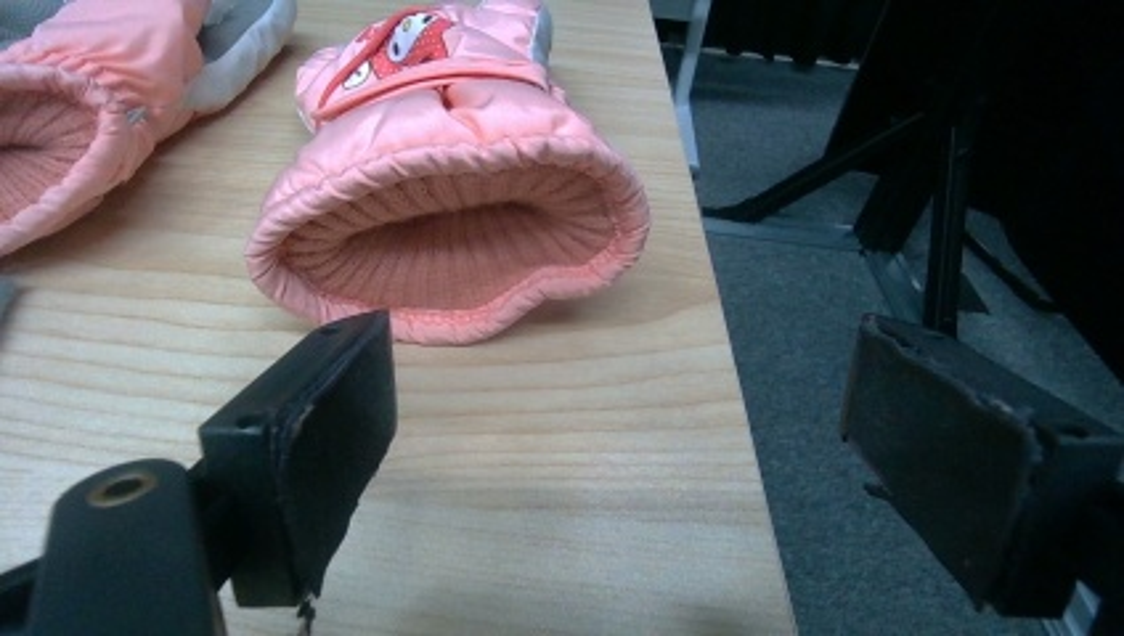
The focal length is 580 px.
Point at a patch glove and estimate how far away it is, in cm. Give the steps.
Position in the image: (451, 186)
Edges: (250, 274), (575, 111)
Span in the image = √((575 - 250)² + (274 - 111)²) = 364 px
Physical span ≈ 8.5 cm
Depth = focal length · physical span / span in the image = 580 · 8.5 / 364 = 13.5 cm
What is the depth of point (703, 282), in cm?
19.3
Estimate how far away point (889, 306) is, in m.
1.136
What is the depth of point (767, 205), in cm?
122.8
